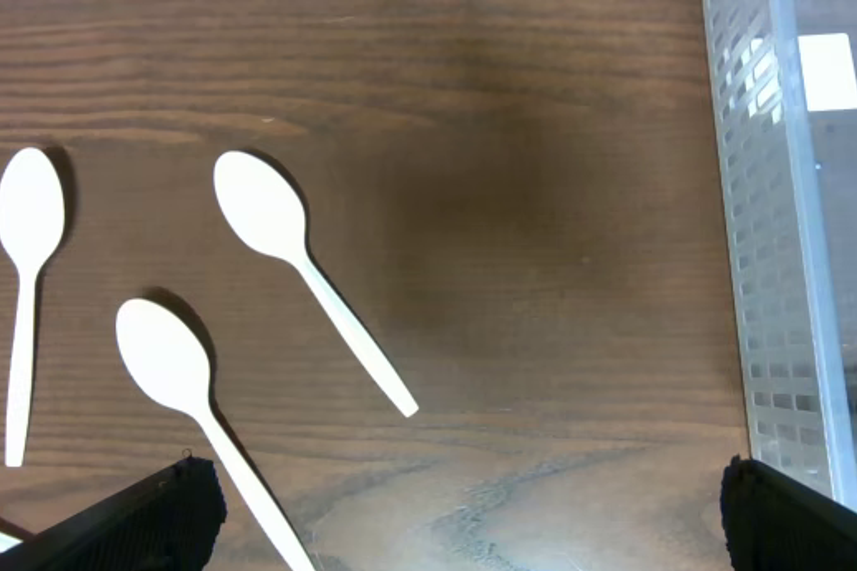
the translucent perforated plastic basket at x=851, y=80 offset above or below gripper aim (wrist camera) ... Up by 5 cm
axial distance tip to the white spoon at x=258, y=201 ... 22 cm
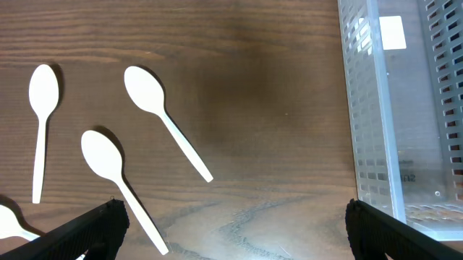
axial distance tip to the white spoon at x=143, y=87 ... 22 cm
